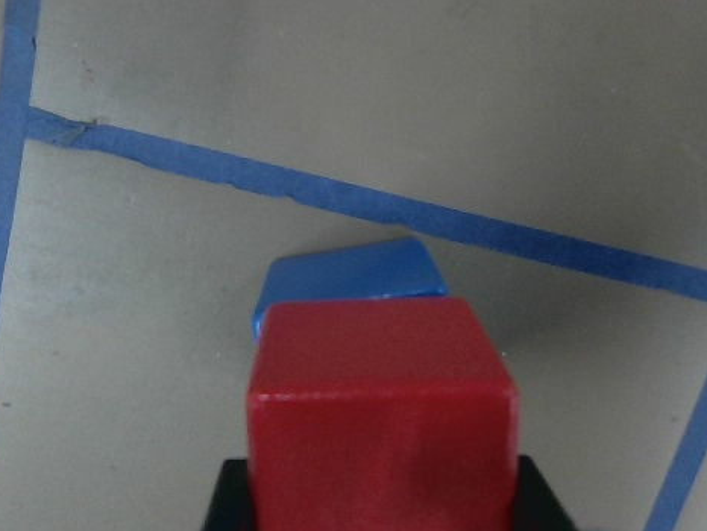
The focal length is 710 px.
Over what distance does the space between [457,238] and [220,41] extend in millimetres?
93

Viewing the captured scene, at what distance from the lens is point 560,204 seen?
218 mm

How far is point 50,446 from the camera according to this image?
0.779 ft

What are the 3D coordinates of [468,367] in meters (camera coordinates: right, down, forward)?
(0.022, 0.020, 0.138)

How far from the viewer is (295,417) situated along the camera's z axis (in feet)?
0.43

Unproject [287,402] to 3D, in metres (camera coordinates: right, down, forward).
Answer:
(-0.012, 0.025, 0.130)

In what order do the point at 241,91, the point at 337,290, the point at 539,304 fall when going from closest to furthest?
the point at 337,290 < the point at 241,91 < the point at 539,304

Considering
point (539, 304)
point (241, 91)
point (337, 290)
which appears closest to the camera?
point (337, 290)

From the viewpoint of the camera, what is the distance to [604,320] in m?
0.23

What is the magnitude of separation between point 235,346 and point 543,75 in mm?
127

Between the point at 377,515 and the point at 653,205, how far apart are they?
0.14m

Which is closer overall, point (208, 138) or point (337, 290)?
point (337, 290)

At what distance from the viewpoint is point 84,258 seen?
0.22 metres

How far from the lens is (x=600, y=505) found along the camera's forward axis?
0.25 metres

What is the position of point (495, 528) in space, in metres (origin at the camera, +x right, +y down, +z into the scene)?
(0.027, 0.050, 0.138)

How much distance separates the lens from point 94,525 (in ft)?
0.81

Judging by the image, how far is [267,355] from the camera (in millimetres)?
145

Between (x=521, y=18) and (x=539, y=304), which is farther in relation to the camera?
(x=539, y=304)

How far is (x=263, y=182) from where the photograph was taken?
21.4 centimetres

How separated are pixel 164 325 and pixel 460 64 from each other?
12.3 cm

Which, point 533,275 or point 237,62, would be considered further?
point 533,275

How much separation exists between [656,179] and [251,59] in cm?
12.7

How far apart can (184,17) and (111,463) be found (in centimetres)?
14.9
